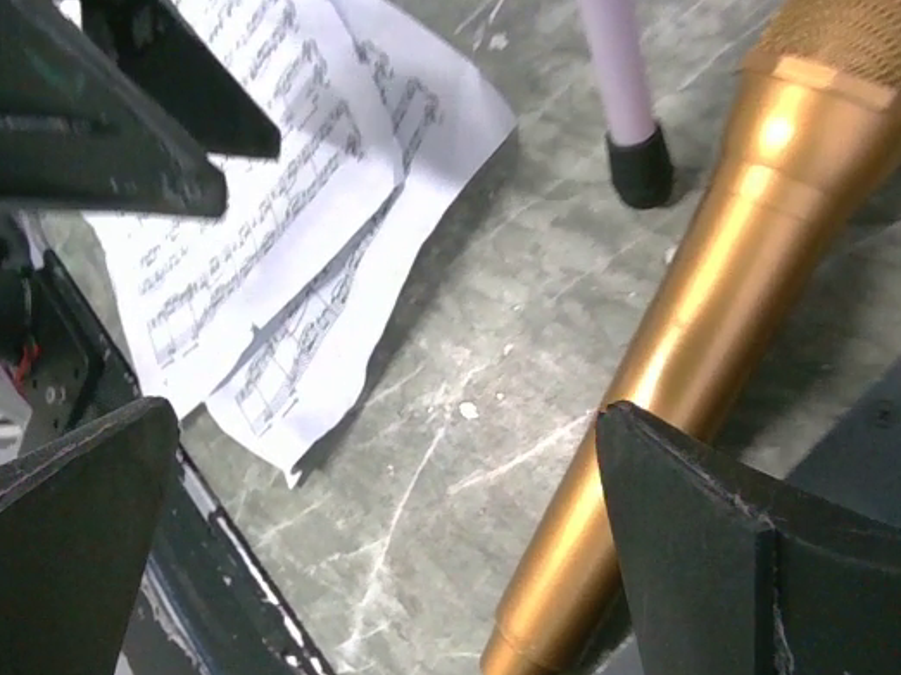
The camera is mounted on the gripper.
> Consider two claims. First: the page near 209,277 is farther from the lens than the microphone near 850,61. Second: the microphone near 850,61 is farther from the lens than the page near 209,277. Which one is correct, the second claim or the first claim?
A. the first claim B. the second claim
A.
> Suppose the picture is mirrored top-to-bottom. Is the page near 209,277 then to the right or left of the microphone near 850,61?
A. left B. right
A.
> Trading the positions of the microphone near 850,61 and the page near 209,277, which of them, the microphone near 850,61 or the page near 209,277, moves to the right?
A. the microphone B. the page
B.
